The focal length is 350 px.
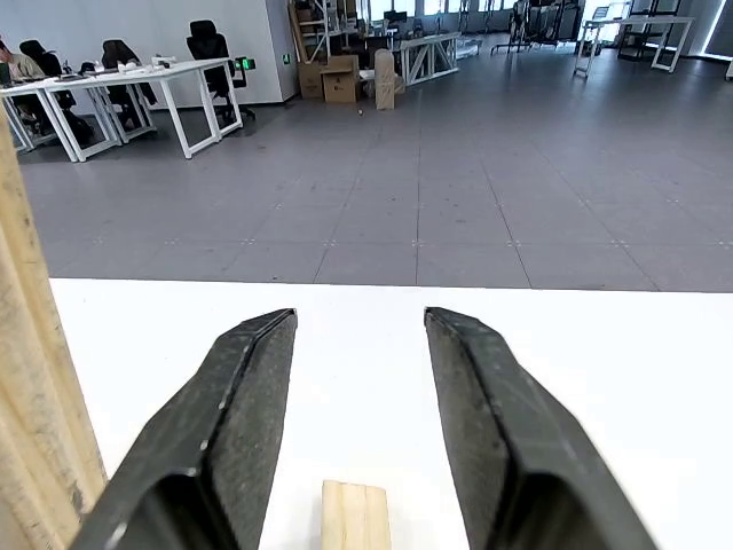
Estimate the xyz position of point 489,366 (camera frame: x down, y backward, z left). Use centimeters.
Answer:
(1.3, -6.4, -2.3)

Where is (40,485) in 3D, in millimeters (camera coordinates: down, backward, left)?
(60, -110, 104)

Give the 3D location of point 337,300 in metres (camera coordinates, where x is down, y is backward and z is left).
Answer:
(0.003, -0.340, 0.025)

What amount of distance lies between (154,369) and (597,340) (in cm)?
36.3

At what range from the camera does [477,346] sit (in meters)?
0.068

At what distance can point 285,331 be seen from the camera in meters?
0.085

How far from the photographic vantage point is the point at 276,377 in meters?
0.078

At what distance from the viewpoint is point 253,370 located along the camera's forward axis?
66 millimetres

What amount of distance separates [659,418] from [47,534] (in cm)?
32.5

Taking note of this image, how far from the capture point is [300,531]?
19.0 cm

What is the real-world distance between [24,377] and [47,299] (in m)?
0.025

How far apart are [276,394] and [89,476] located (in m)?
0.111

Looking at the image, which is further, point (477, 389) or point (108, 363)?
point (108, 363)

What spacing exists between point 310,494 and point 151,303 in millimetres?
260

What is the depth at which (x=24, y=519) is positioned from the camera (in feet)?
0.350

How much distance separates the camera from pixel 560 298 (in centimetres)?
32.3

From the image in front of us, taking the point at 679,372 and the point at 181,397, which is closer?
the point at 181,397

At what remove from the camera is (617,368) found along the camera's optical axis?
26.2cm

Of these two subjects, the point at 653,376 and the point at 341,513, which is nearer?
the point at 341,513

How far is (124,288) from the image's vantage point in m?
0.377

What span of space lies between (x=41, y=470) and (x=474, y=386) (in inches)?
5.38

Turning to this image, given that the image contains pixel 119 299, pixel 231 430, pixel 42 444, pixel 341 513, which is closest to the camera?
pixel 231 430

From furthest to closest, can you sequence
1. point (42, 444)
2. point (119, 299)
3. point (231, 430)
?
1. point (119, 299)
2. point (42, 444)
3. point (231, 430)
